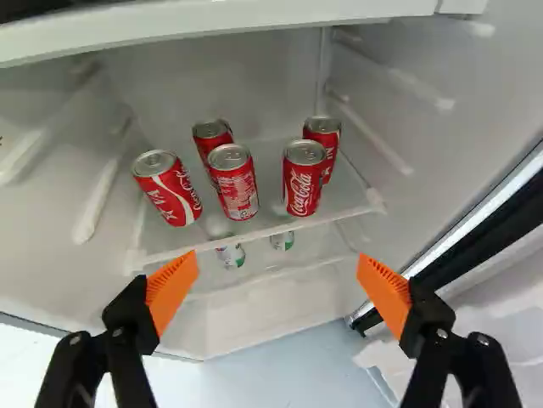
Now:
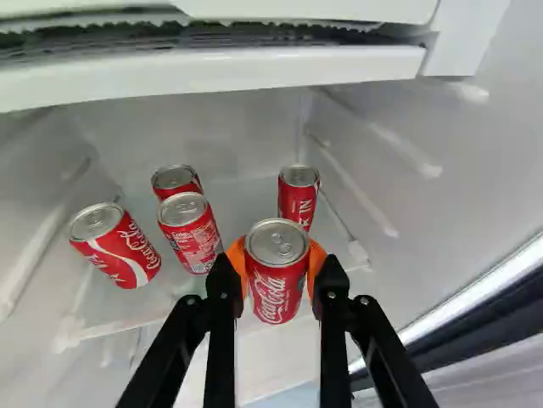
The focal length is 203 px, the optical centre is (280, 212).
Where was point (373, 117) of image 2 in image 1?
[393, 63]
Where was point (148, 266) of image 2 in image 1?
[194, 207]
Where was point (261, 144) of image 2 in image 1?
[281, 102]
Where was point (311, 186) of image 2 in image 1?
[334, 133]
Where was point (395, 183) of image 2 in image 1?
[412, 123]
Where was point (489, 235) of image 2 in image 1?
[491, 154]
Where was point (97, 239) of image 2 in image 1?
[159, 175]
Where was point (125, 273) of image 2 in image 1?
[178, 210]
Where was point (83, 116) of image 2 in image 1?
[121, 78]
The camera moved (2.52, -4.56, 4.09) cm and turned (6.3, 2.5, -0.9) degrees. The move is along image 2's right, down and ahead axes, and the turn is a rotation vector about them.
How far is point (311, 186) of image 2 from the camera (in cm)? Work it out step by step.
Same point in image 1: (334, 133)
Lens distortion: small
Corrected for the turn = (334, 133) rotated by (-6.3, -2.5, 0.9) degrees = (324, 159)
Disparity in y = 159 − 186 = -27 px
Pixels from centre = 159 − 212 = -53 px
Depth = (focal length × move down − pixels from centre × move ahead) ÷ disparity = (203 × (-4.56) − (-53) × 4.09) ÷ (-27) = (-925.68 − (-216.77)) ÷ (-27) = -708.91 ÷ (-27) = 26.3 cm
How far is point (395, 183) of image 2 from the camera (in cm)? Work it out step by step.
Same point in image 1: (412, 123)
Lens distortion: small
Corrected for the turn = (412, 123) rotated by (-6.3, -2.5, 0.9) degrees = (396, 152)
Disparity in y = 152 − 183 = -31 px
Pixels from centre = 152 − 212 = -60 px
Depth = (focal length × move down − pixels from centre × move ahead) ÷ disparity = (203 × (-4.56) − (-60) × 4.09) ÷ (-31) = (-925.68 − (-245.4)) ÷ (-31) = -680.28 ÷ (-31) = 21.9 cm
